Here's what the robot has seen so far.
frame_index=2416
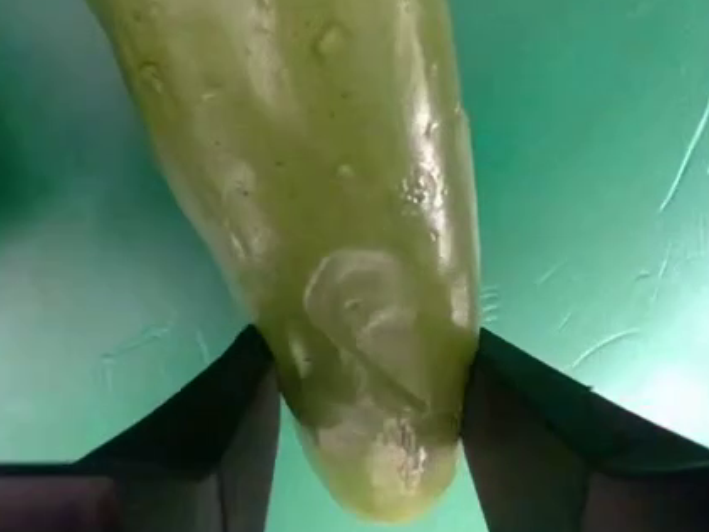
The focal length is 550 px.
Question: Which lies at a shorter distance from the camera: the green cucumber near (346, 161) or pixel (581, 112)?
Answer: the green cucumber near (346, 161)

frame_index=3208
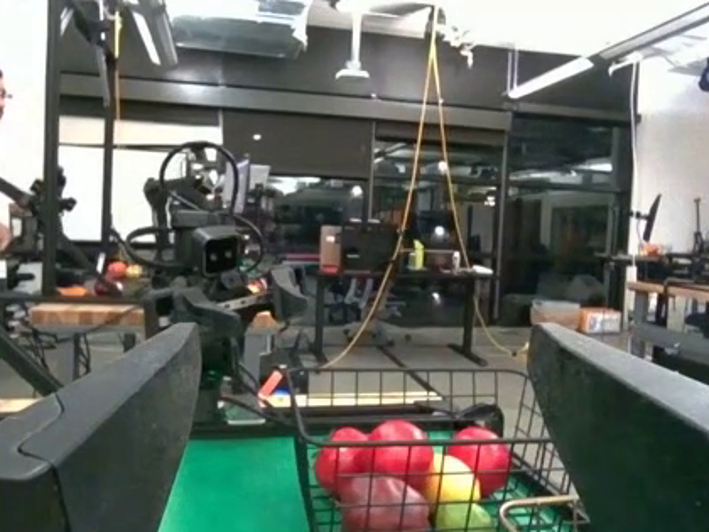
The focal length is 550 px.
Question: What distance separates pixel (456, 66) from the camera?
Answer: 446.2cm

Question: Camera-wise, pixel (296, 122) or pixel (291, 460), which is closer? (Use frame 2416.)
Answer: pixel (296, 122)

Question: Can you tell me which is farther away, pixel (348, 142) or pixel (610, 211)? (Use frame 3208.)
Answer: pixel (610, 211)

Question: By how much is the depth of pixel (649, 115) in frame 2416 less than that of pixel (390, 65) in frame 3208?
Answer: 408.3cm

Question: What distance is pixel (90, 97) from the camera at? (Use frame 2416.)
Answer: 10.3cm

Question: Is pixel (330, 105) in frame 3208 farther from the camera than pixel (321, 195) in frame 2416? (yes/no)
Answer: yes

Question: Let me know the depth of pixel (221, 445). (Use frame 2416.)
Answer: 6.2cm

